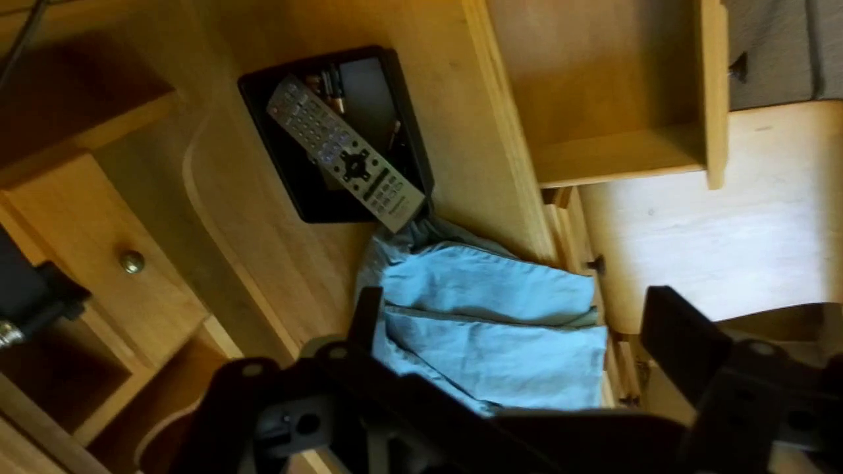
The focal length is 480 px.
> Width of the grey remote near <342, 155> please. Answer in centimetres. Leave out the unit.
4.9
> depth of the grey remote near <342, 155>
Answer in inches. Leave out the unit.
18.3
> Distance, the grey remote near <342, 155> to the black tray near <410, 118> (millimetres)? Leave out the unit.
74
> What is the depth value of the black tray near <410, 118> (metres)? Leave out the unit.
0.465
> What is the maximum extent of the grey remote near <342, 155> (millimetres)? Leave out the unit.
190
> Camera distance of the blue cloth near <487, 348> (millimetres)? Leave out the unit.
589
